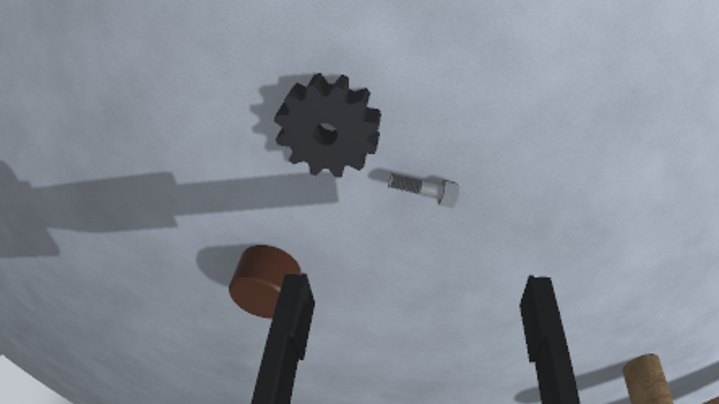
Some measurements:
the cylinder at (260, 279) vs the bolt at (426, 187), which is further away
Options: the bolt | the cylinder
the cylinder
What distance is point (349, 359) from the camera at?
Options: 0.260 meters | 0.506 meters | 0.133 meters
0.260 meters
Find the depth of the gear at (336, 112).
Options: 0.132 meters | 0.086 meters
0.132 meters
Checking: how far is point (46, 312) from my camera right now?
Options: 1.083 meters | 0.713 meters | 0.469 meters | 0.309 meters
0.309 meters
